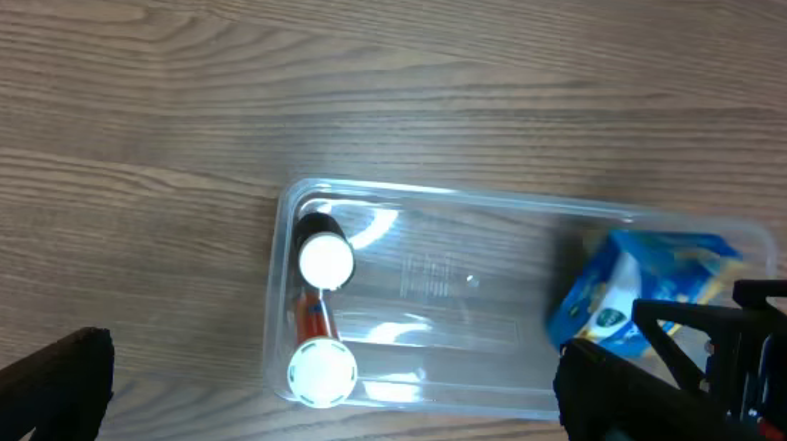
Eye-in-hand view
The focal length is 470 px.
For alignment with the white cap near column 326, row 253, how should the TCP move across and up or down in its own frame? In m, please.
Left 0.003 m, down 0.067 m
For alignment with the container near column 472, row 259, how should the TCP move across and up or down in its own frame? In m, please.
Right 0.112 m, down 0.143 m
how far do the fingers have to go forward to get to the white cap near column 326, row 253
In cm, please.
13.8 cm
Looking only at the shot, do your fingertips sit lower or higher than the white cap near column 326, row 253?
Lower
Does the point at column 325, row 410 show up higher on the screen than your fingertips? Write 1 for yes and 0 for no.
0
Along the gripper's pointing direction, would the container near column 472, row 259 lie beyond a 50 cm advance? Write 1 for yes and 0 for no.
0
